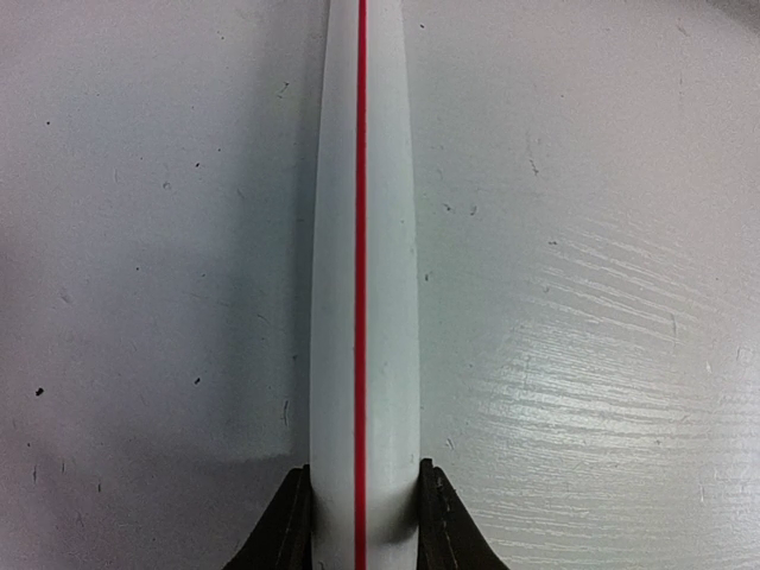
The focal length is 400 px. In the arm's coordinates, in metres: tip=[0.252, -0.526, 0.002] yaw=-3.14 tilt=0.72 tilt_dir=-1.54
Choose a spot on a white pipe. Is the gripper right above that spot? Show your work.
White pipe: pixel (392, 422)
Going straight down, the gripper lands at: (371, 479)
Offset right in the picture ≈ 0.005 m
Offset up in the picture ≈ 0.016 m
Picture right, in the arm's axes = (cos(yaw), sin(yaw)) = (cos(-3.14), sin(-3.14)) = (-1.000, -0.002)
Picture up, in the arm's axes = (-sin(yaw), cos(yaw)) = (0.002, -1.000)
Move = offset right × picture right + offset up × picture up = 0.005 × (-1.000, -0.002) + 0.016 × (0.002, -1.000) = (-0.005, -0.016) m
Target = tip + move = (0.252, -0.526) + (-0.005, -0.016) = (0.247, -0.542) m
Distance to move = √((-0.005)² + (-0.016)²) = 0.017 m
Lined up (within 0.02 m)? 0.017 < 0.02, so yes
